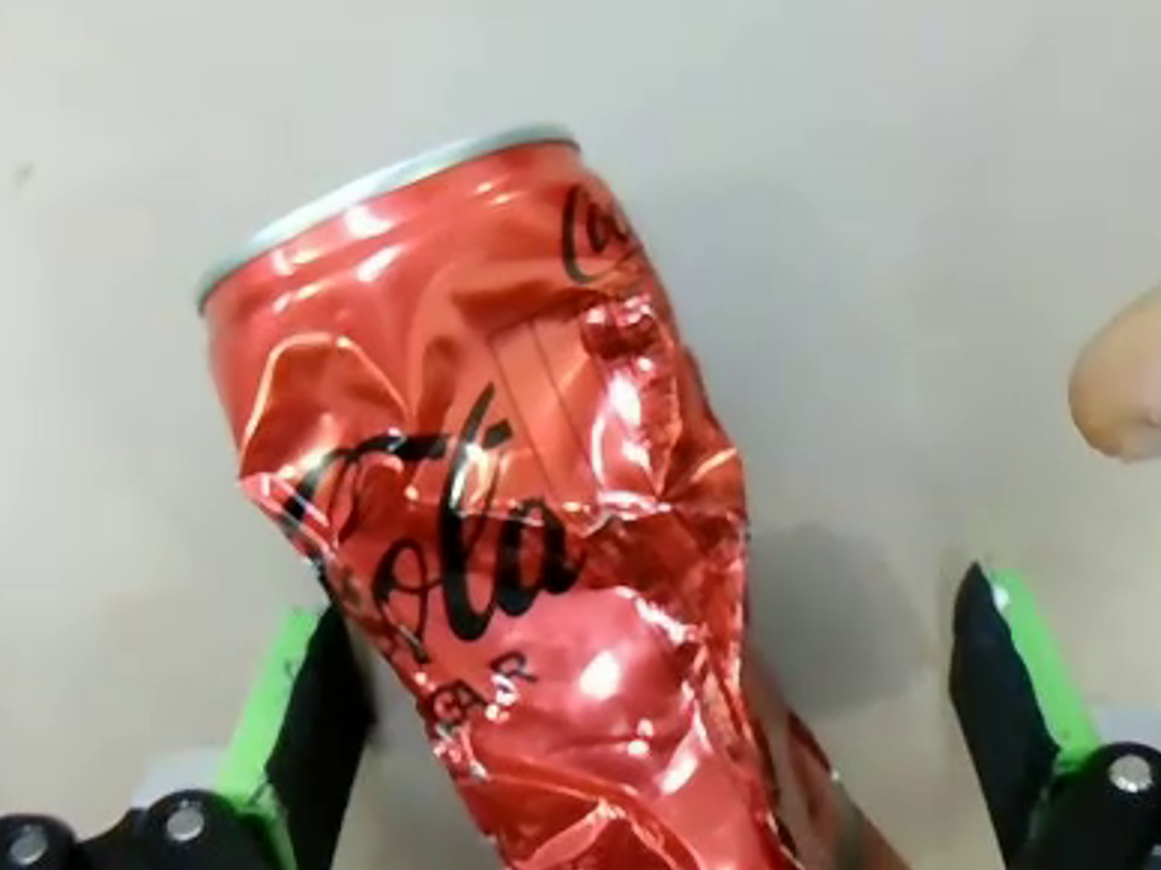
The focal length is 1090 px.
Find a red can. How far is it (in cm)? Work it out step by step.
Position in the image: (459, 381)
Endpoints: (404, 682), (745, 529)
Size in pixels = sqrt((745 - 404)**2 + (682 - 529)**2) = 374 px
Actual size ~ 3.9 cm
Depth = focal length * actual size / size in pixels = 1090 * 3.9 / 374 = 11.4 cm
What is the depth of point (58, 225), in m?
0.155
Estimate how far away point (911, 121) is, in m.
0.159
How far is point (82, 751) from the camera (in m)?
0.147
